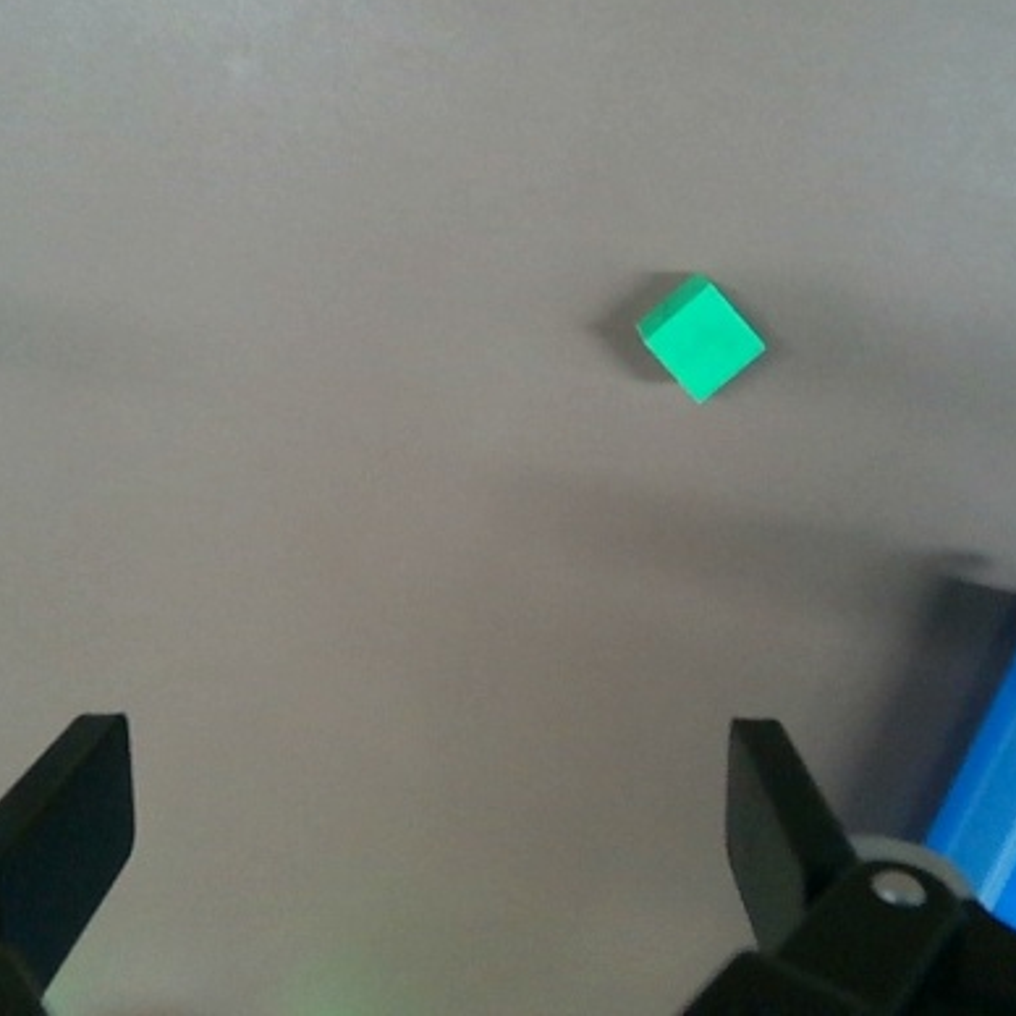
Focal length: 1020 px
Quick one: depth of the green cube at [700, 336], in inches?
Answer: 15.4 inches from the camera.
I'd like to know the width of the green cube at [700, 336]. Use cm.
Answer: Around 3.5 centimetres, I'd say.
